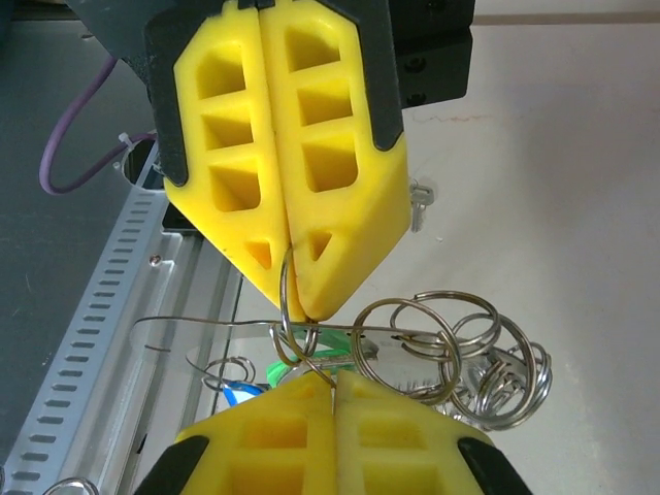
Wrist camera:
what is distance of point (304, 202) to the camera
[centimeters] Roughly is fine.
8 centimeters
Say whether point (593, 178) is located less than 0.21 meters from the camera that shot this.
No
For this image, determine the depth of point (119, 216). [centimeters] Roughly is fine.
38 centimeters
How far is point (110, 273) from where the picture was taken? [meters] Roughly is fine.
0.34 meters
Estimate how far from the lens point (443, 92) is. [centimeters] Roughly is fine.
13 centimeters
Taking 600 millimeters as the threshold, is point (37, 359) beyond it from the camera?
No
